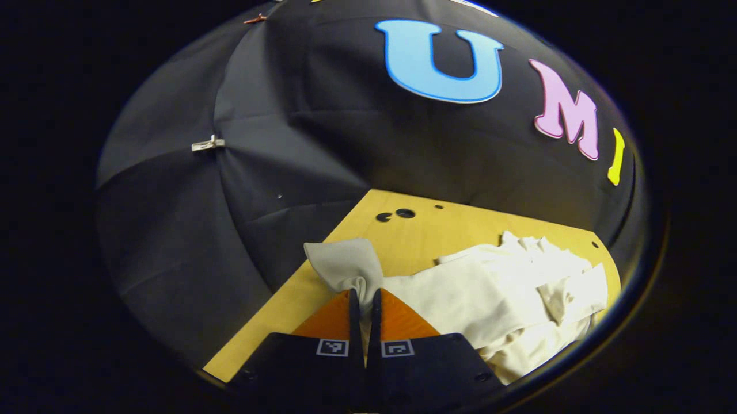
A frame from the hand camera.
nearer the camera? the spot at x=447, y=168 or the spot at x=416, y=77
The spot at x=416, y=77.
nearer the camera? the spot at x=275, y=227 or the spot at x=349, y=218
The spot at x=349, y=218.
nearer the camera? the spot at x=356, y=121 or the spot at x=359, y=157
The spot at x=356, y=121.
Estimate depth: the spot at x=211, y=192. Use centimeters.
36.3 cm.
